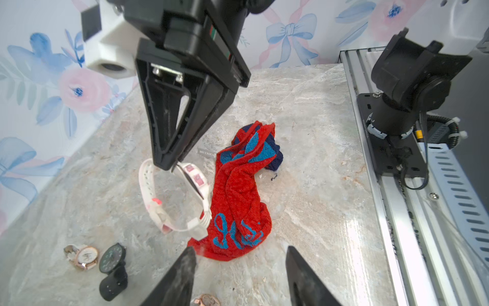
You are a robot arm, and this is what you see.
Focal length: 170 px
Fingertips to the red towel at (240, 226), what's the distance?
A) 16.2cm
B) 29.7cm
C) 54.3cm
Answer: A
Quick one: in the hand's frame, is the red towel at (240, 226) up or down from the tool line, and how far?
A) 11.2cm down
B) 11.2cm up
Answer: A
